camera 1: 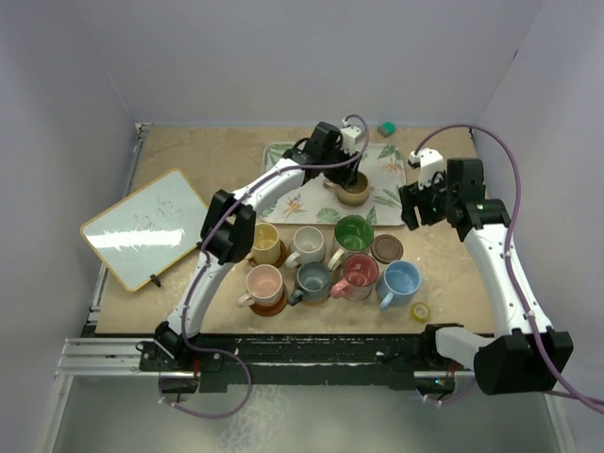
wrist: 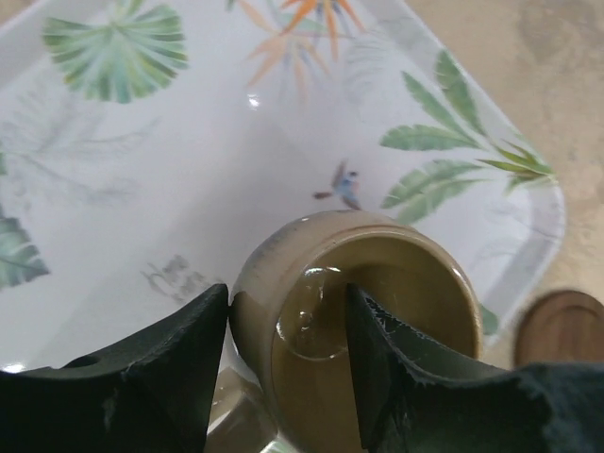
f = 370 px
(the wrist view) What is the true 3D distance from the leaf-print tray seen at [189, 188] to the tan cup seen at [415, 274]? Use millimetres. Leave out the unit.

127

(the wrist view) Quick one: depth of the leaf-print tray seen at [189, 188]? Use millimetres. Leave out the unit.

202

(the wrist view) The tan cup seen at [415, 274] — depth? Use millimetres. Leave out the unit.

155

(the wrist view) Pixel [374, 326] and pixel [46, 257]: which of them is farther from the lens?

pixel [46, 257]

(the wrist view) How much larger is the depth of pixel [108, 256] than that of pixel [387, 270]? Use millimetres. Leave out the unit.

33

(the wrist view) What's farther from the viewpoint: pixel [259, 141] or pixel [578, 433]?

pixel [259, 141]

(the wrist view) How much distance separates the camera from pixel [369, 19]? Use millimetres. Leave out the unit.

236

